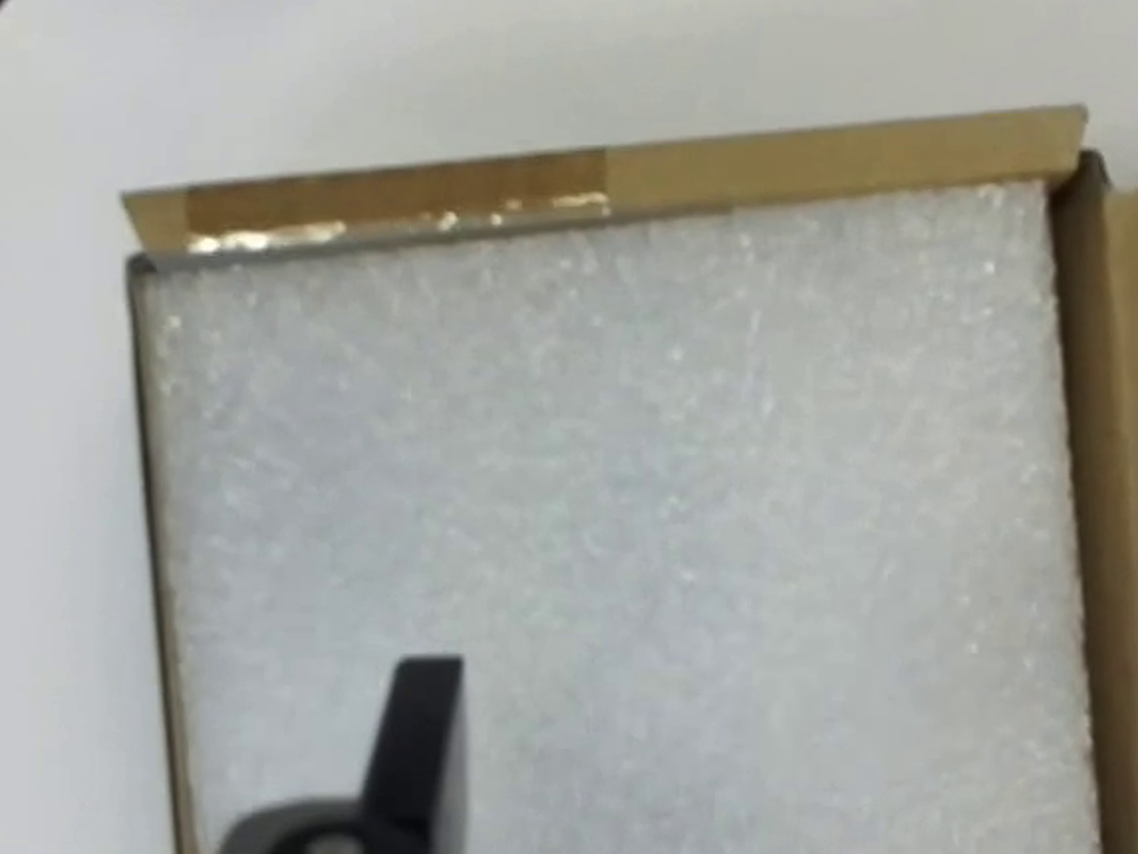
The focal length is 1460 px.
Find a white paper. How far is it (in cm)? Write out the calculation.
Position in the image: (630, 422)
Edge pixels: (167, 676), (1080, 604)
Apparent span = √((1080 - 167)² + (676 - 604)²) = 916 px
Actual span ≈ 12.2 cm
Distance = focal length × actual span / apparent span = 1460 × 12.2 / 916 = 19.4 cm
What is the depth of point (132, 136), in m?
0.22
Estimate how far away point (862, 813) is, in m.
0.20
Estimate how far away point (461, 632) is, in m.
0.20
